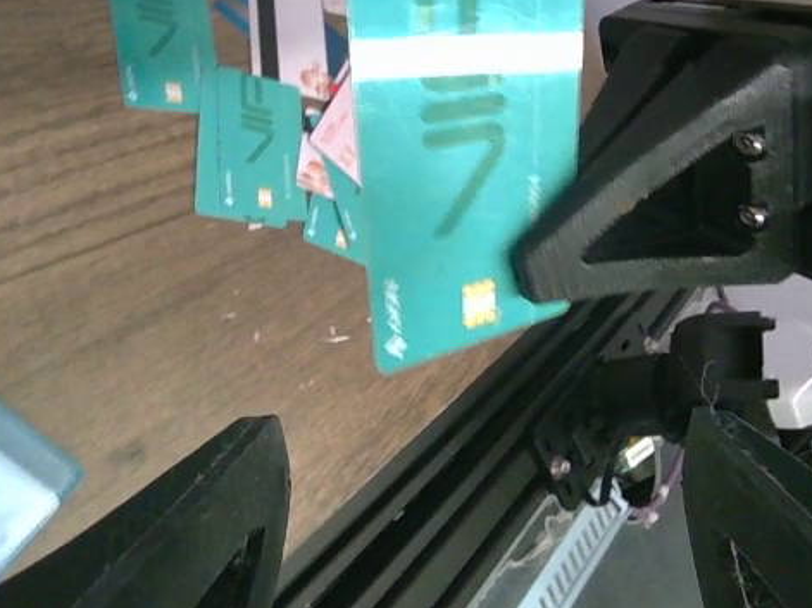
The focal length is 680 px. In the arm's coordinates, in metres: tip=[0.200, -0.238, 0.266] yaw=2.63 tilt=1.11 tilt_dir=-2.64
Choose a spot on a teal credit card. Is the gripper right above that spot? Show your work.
Teal credit card: at (466, 54)
Where the gripper would land: (4, 491)
Offset right in the image: about 0.005 m
Offset up in the image: about 0.076 m
Image right, in the arm's axes = (cos(yaw), sin(yaw)) = (cos(2.63), sin(2.63)) = (-0.872, 0.490)
Image up, in the arm's axes = (-sin(yaw), cos(yaw)) = (-0.490, -0.872)
Move = offset right * image right + offset up * image up = 0.005 * (-0.872, 0.490) + 0.076 * (-0.490, -0.872) = (-0.042, -0.064) m
Goal = tip + move = (0.200, -0.238) + (-0.042, -0.064) = (0.158, -0.302) m
Length of the move = sqrt((-0.042)^2 + (-0.064)^2) = 0.077 m
Lined up (within 0.02 m)? 0.077 >= 0.02, so no
